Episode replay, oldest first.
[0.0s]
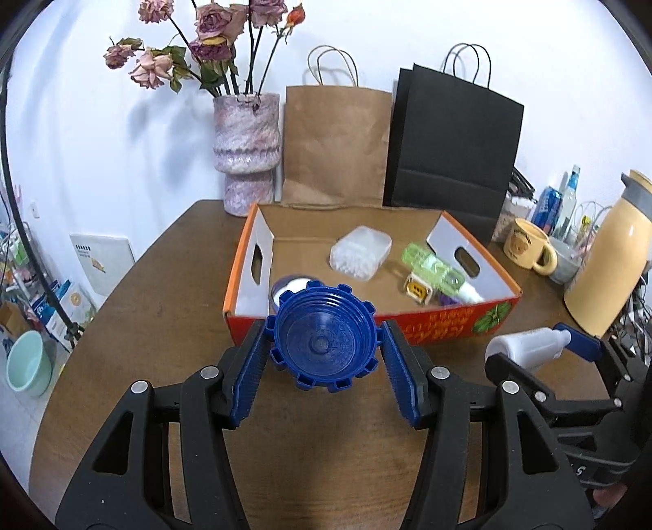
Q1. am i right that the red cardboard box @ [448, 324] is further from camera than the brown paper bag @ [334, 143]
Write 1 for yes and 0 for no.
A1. 0

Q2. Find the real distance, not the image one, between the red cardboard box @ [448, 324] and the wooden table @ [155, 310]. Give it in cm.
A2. 34.0 cm

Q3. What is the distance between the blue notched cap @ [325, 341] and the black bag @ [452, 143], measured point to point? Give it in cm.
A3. 42.1 cm

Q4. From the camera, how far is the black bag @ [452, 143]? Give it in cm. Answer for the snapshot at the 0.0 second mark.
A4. 37.1 cm

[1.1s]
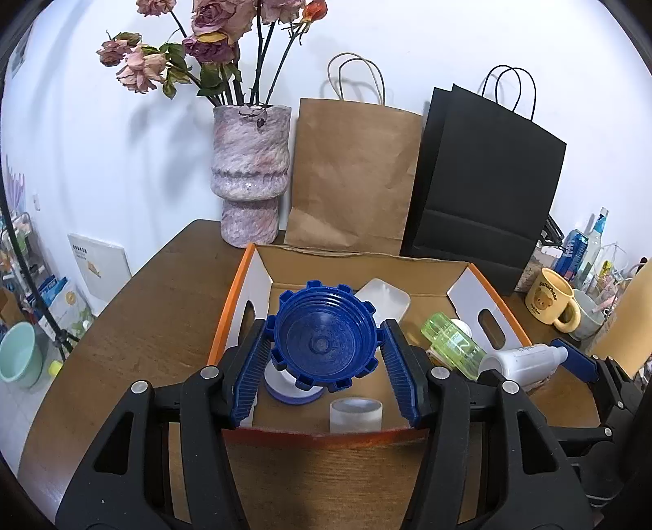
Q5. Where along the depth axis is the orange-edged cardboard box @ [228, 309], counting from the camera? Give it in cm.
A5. 20.4 cm

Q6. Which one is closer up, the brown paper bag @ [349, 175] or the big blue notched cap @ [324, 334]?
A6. the big blue notched cap

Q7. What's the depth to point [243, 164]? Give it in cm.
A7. 32.2 cm

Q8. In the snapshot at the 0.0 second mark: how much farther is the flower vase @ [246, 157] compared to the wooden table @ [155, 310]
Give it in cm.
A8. 13.3 cm

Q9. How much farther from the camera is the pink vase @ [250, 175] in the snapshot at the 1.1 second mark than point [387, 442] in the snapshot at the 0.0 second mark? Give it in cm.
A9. 17.1 cm

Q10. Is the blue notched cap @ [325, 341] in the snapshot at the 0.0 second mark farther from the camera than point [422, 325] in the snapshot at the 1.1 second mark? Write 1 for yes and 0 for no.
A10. 0

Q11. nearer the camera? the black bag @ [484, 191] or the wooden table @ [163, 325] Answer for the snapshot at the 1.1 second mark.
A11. the wooden table

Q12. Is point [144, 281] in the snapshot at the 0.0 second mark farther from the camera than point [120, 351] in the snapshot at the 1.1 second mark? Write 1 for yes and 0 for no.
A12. 1

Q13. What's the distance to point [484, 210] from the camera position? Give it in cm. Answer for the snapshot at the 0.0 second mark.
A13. 43.1 cm

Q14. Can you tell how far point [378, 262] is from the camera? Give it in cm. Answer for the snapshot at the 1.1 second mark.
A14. 33.0 cm

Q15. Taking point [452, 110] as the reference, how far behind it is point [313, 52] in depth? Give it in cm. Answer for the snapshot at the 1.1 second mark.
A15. 5.1 cm

